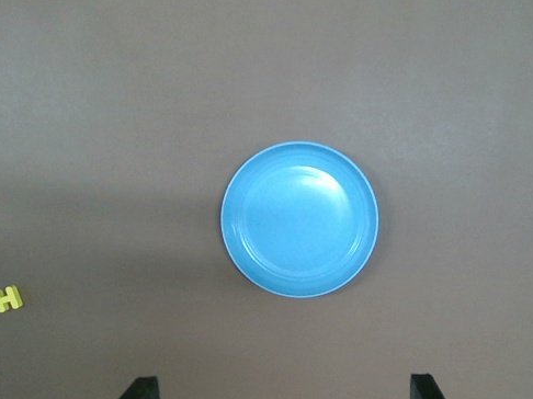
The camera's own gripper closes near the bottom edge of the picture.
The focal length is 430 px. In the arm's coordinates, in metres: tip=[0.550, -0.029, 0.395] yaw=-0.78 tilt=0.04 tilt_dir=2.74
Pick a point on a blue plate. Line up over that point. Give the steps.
Blue plate: pixel (299, 219)
Going straight down, the gripper lands at: (314, 232)
Gap right in the image ≈ -0.019 m
Gap up in the image ≈ 0.016 m
Image right, in the arm's axes = (cos(yaw), sin(yaw)) = (cos(-0.78), sin(-0.78)) = (0.711, -0.703)
Image up, in the arm's axes = (-sin(yaw), cos(yaw)) = (0.703, 0.711)
Move = gap right * image right + gap up * image up = -0.019 * (0.711, -0.703) + 0.016 * (0.703, 0.711) = (-0.002, 0.025) m
Target = tip + move = (0.550, -0.029) + (-0.002, 0.025) = (0.548, -0.004) m
Length of the move = sqrt((-0.002)^2 + 0.025^2) = 0.025 m
Lined up before moving (within 0.02 m)? 0.025 >= 0.02, so no
